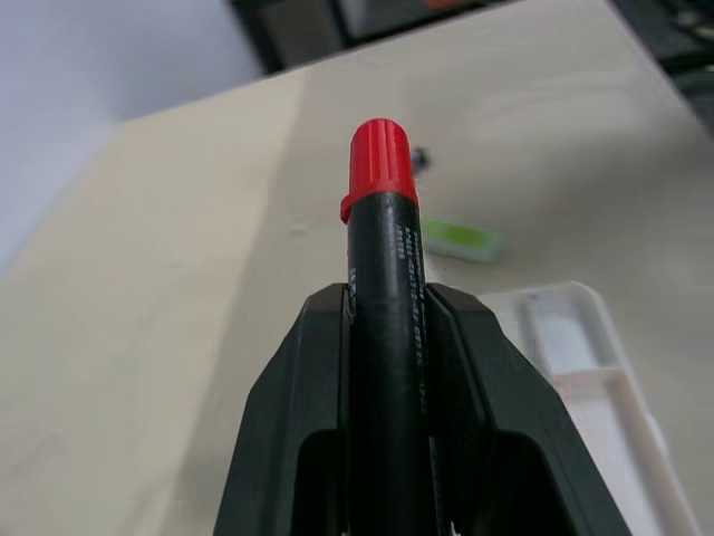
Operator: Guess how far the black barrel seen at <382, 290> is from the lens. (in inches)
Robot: 3
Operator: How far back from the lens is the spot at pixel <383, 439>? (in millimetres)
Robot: 73
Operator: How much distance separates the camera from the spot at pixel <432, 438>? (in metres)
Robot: 0.07
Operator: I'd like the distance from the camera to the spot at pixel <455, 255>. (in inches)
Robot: 14
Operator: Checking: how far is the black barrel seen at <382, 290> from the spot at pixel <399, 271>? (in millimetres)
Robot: 6
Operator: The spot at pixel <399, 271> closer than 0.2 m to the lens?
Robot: Yes
